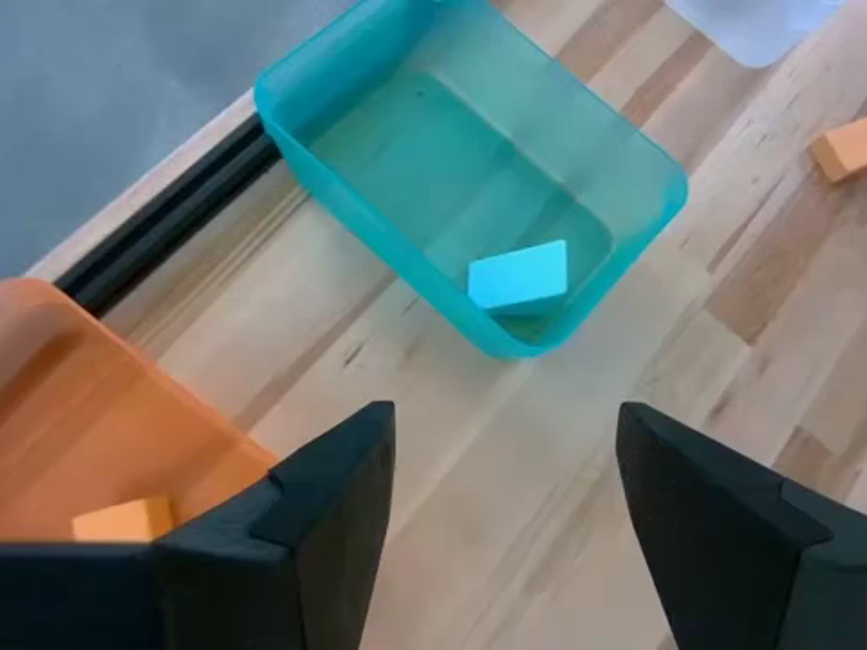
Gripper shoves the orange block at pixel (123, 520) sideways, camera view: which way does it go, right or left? left
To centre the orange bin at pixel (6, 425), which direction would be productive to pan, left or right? left
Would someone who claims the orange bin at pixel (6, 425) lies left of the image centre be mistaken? no
